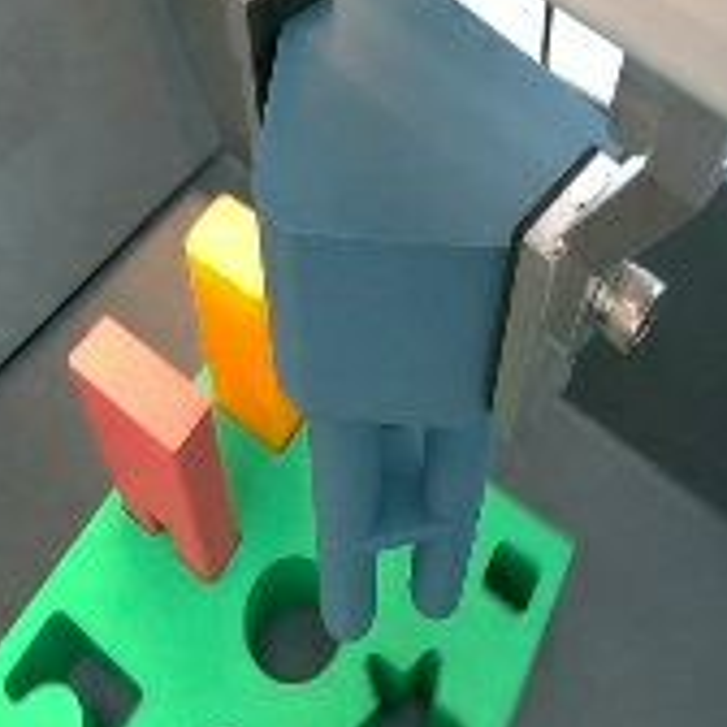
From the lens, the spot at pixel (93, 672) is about 36.9 cm away.
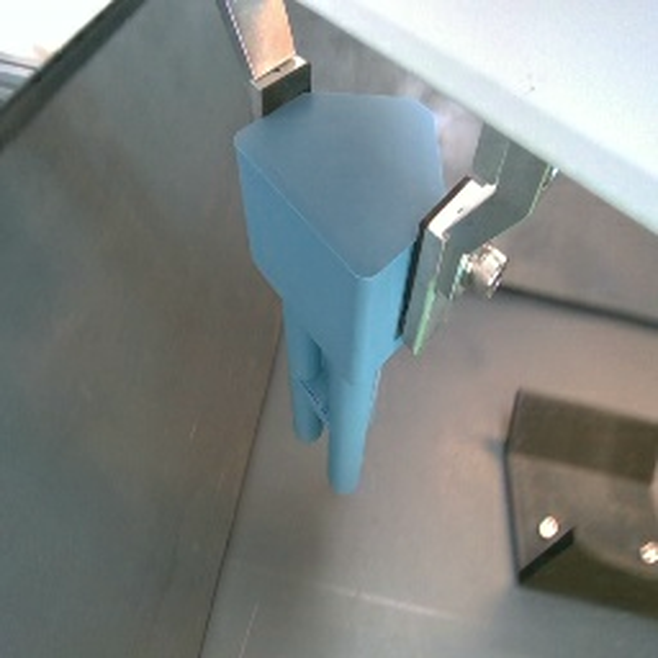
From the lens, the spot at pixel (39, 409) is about 20.3 cm away.
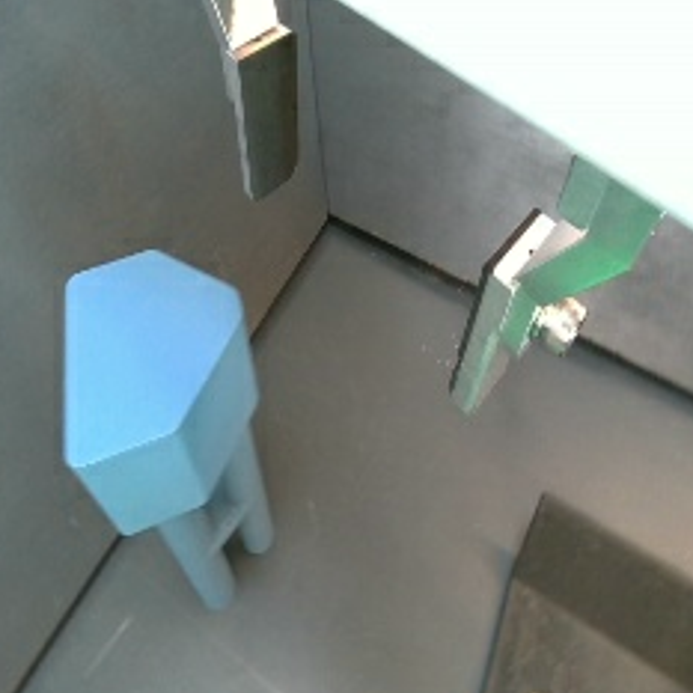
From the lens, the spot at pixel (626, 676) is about 23.7 cm away.
